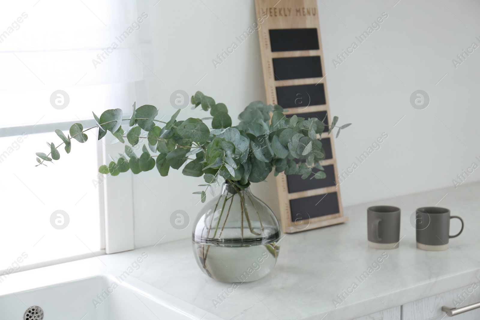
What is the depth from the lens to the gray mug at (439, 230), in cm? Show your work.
Edges: (415, 227), (463, 227)
Actual span parallel to the image plane ~ 9.5 cm
Span in the image = 463 - 415 = 48 px
Focal length ~ 1080 px
Distance from the camera = focal length * actual span / span in the image = 1080 * 9.5 / 48 = 213.8 cm
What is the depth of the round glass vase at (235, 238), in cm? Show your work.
Edges: (229, 183), (229, 282)
Actual span parallel to the image plane ~ 18.3 cm
Span in the image = 282 - 183 = 99 px
Distance from the camera = focal length * actual span / span in the image = 1080 * 18.3 / 99 = 199.6 cm
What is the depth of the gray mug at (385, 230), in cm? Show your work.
Edges: (383, 205), (383, 249)
Actual span parallel to the image plane ~ 8.8 cm
Span in the image = 249 - 205 = 44 px
Distance from the camera = focal length * actual span / span in the image = 1080 * 8.8 / 44 = 216.0 cm
